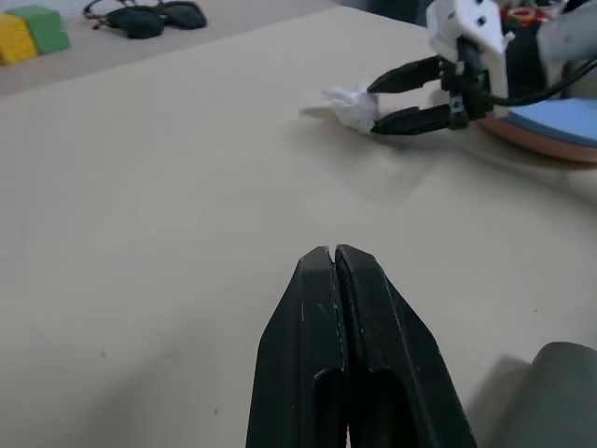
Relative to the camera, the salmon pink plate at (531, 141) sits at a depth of 330 millimeters.
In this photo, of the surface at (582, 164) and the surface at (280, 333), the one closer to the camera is the surface at (280, 333).
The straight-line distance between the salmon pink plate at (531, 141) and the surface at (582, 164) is 57 millimeters.
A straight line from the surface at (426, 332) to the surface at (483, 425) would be 133 millimeters long.
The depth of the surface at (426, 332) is 65 millimeters.
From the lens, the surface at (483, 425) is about 161 millimeters away.
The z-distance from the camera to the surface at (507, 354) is 189 millimeters.
